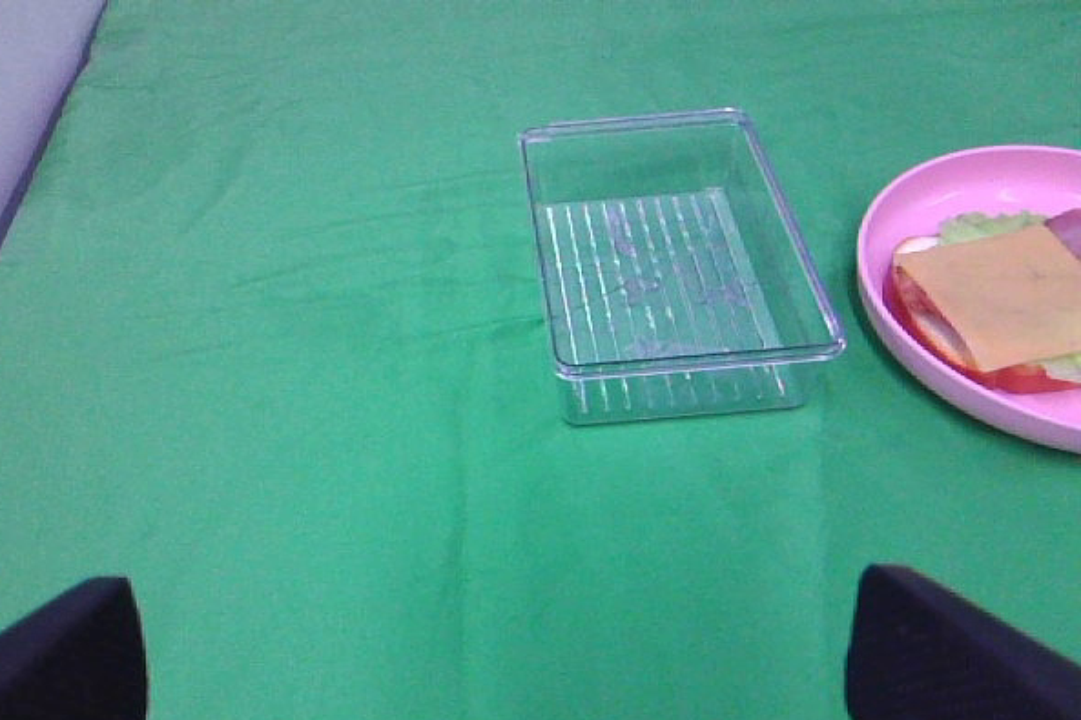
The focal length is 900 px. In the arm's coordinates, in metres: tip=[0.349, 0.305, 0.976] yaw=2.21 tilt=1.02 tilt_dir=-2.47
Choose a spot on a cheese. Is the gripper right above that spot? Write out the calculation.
Cheese: at (1005, 290)
Going straight down, the gripper lands: below the image
Gap right in the image ≈ 0.246 m
Gap up in the image ≈ 0.267 m
Image right, in the arm's axes = (cos(yaw), sin(yaw)) = (cos(2.21), sin(2.21)) = (-0.597, 0.803)
Image up, in the arm's axes = (-sin(yaw), cos(yaw)) = (-0.803, -0.597)
Move = gap right × image right + gap up × image up = 0.246 × (-0.597, 0.803) + 0.267 × (-0.803, -0.597) = (-0.361, 0.038) m
Target = tip + move = (0.349, 0.305) + (-0.361, 0.038) = (-0.012, 0.343) m
Length of the move = √((-0.361)² + 0.038²) = 0.363 m
Lined up (within 0.02 m)? 0.363 ≥ 0.02, so no
